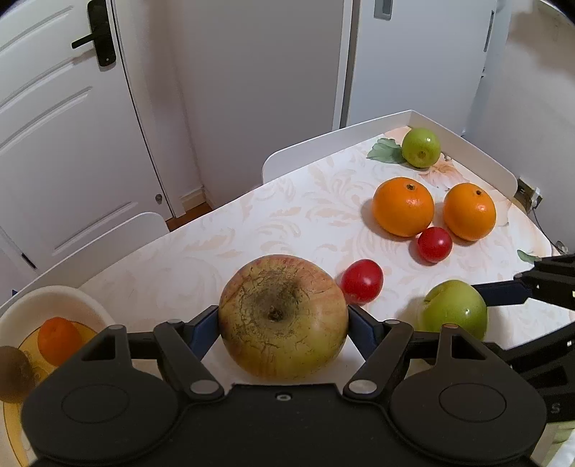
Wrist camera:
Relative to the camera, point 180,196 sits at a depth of 123.8 cm.
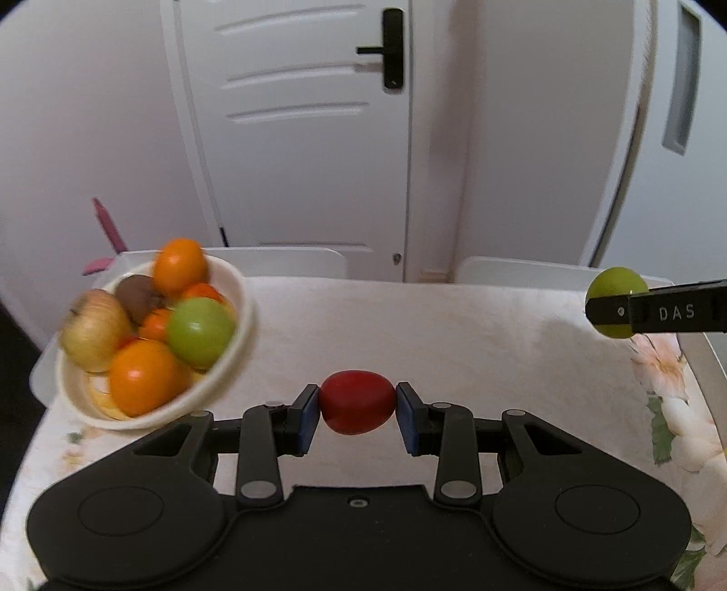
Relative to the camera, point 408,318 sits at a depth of 29.4 cm.
